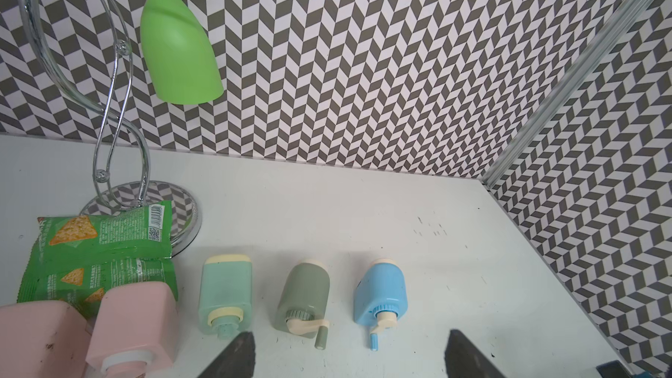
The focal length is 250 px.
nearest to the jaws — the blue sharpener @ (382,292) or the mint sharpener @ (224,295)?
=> mint sharpener
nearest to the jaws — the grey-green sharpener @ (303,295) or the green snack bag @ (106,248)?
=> grey-green sharpener
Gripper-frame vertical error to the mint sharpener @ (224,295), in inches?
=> 4.9 down
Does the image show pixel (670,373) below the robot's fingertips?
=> yes
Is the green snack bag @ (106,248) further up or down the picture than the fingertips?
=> up
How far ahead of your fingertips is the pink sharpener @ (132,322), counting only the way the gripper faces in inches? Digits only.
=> 3.8
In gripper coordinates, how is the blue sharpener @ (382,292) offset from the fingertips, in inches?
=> 2.3 right, then 6.7 down, then 7.2 forward
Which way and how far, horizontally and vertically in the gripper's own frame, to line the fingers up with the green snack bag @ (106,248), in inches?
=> 10.4 left, then 3.6 down
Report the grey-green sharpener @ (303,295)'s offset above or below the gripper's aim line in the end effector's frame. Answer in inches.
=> 5.6 down
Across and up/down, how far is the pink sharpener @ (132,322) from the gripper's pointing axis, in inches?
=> 7.6 left, then 4.6 down
